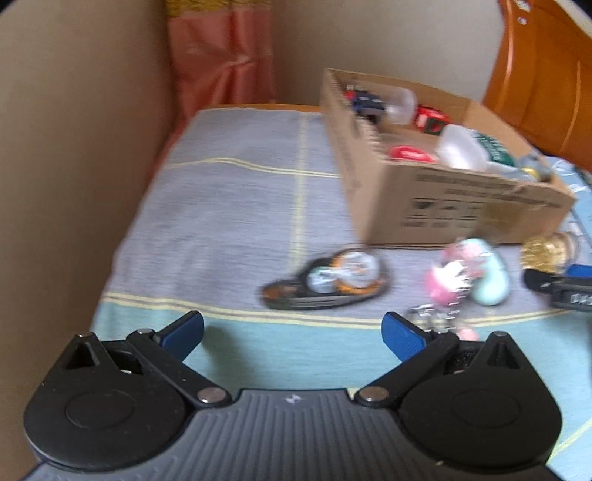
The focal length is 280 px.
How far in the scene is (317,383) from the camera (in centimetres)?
14.0

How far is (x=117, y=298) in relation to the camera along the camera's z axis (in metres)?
0.156

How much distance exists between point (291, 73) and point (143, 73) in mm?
500

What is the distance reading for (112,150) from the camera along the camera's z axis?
1.306 feet

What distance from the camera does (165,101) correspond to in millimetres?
529

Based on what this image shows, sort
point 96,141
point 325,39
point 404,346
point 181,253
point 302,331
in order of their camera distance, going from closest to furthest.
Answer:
1. point 404,346
2. point 302,331
3. point 181,253
4. point 96,141
5. point 325,39

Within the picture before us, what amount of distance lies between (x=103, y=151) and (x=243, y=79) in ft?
1.073

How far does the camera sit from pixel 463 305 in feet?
0.570

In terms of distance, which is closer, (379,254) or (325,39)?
(379,254)

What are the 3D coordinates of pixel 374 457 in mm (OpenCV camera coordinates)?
(15, 38, 38)

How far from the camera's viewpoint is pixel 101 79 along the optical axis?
306mm

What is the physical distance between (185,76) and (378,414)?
68.6 centimetres

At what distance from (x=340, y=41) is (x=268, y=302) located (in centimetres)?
84.1

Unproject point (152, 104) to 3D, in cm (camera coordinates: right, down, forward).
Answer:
(-30.5, -31.4, 48.2)

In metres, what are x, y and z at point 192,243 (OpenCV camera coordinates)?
(-0.072, -0.004, 0.189)

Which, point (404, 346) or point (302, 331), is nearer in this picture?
point (404, 346)

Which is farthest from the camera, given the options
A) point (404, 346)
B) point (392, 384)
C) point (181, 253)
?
point (181, 253)

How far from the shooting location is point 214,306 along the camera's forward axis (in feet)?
0.531

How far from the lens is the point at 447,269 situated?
155 millimetres

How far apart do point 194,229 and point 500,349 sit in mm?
199

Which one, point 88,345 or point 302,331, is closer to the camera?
point 88,345

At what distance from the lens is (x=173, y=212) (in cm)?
20.6

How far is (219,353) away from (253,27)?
62.3cm
